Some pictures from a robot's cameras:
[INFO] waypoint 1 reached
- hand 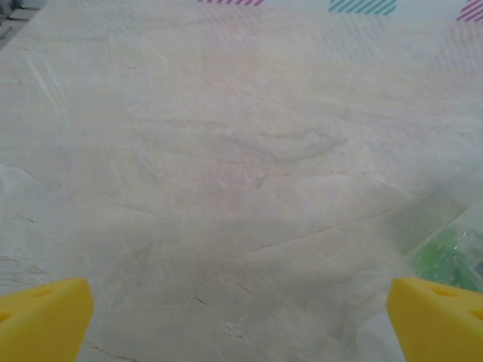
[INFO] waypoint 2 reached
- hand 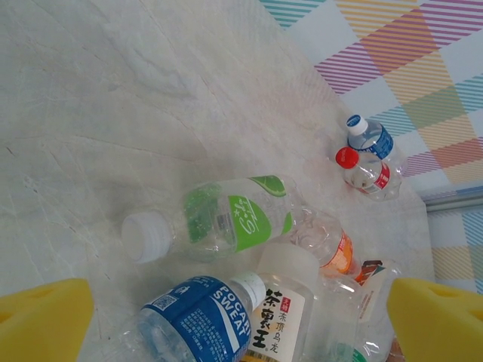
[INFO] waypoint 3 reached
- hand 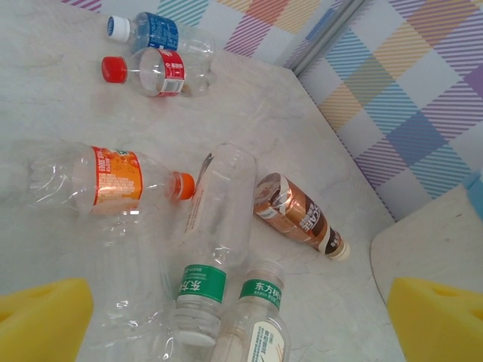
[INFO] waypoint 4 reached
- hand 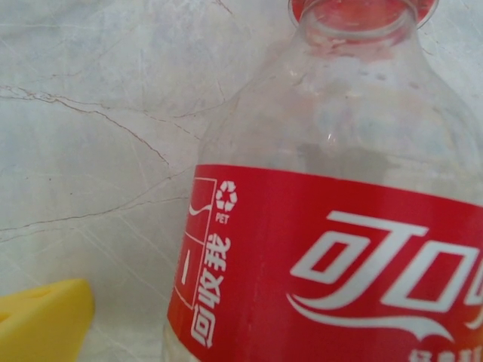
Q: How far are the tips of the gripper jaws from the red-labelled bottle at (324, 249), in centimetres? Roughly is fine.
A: It measures 5 centimetres.
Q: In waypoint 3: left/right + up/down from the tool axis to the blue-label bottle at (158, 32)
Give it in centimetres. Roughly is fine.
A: The move is 11 centimetres to the left and 8 centimetres up.
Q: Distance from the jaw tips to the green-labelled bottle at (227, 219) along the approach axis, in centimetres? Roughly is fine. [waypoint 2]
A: I'd say 11 centimetres.
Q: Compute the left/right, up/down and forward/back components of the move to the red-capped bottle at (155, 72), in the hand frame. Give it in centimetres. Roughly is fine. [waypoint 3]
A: 10 centimetres to the left, 3 centimetres up and 33 centimetres forward to reach the red-capped bottle at (155, 72).
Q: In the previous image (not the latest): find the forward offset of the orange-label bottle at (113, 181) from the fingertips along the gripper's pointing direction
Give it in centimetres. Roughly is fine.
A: Looks like 15 centimetres.
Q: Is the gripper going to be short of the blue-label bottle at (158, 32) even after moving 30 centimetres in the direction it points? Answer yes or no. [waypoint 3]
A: yes
